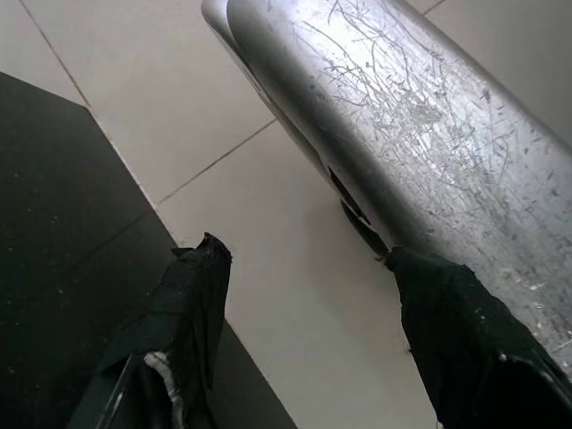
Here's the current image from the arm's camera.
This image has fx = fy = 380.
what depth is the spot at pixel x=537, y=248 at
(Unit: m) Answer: 0.104 m.
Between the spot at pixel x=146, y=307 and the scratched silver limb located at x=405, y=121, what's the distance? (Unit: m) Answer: About 0.095 m, straight-line.
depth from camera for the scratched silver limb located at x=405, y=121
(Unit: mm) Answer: I'd say 122 mm.
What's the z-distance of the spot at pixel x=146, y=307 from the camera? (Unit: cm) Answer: I'd say 7.0 cm.
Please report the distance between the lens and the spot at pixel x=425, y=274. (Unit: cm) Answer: Somewhere near 8.9 cm.
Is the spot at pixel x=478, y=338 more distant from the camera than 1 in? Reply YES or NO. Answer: YES
